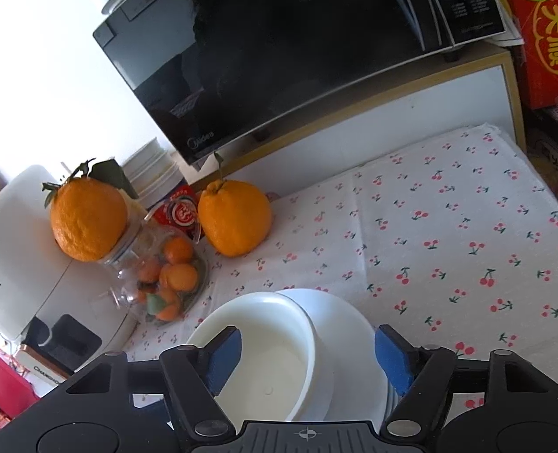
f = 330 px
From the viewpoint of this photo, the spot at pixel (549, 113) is 420 millimetres away.
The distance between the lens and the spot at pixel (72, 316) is 373 millimetres.
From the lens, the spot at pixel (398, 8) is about 290 millimetres away.
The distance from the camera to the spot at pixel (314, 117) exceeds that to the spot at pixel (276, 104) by 60 millimetres.
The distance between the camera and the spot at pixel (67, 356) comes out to 385 millimetres.
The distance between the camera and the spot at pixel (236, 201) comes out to 389 millimetres.
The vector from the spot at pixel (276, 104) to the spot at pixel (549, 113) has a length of 495 millimetres.
